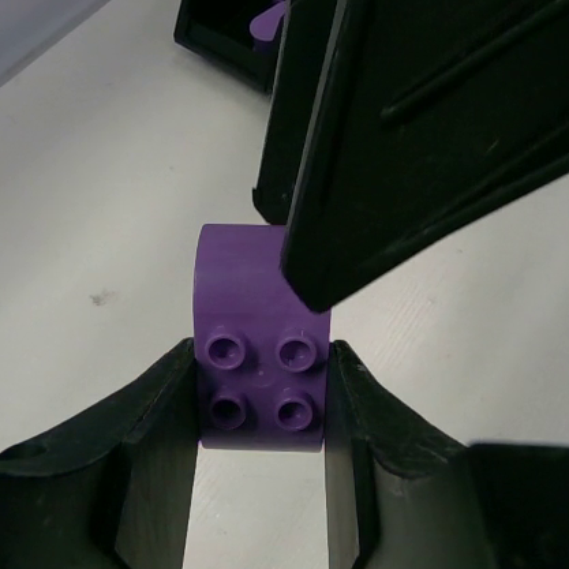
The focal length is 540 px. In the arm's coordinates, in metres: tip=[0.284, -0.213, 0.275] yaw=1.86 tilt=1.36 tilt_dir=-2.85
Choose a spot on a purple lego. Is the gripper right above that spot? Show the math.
Purple lego: pixel (261, 366)
Spot straight below the gripper: (258, 352)
Offset right in the picture ≈ 0.001 m
Offset up in the picture ≈ -0.013 m
Picture right, in the arm's axes = (cos(yaw), sin(yaw)) = (cos(1.86), sin(1.86)) = (-0.285, 0.958)
Picture up, in the arm's axes = (-sin(yaw), cos(yaw)) = (-0.958, -0.285)
Move = offset right · picture right + offset up · picture up = 0.001 · (-0.285, 0.958) + (-0.013) · (-0.958, -0.285) = (0.012, 0.005) m
Goal = tip + move = (0.284, -0.213) + (0.012, 0.005) = (0.296, -0.208) m
Distance to move = √(0.012² + 0.005²) = 0.013 m
Lined up (within 0.02 m)? 0.013 < 0.02, so yes
